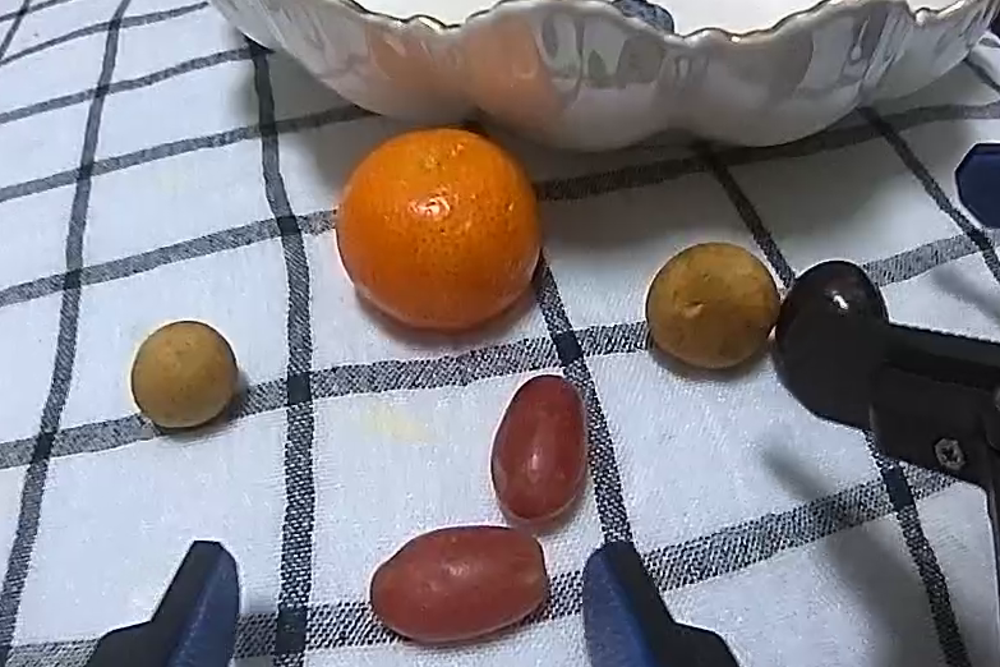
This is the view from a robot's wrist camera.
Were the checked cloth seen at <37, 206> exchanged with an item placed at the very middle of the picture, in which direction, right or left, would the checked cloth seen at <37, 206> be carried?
Right.
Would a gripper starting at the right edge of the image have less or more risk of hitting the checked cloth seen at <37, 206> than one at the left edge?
Less.
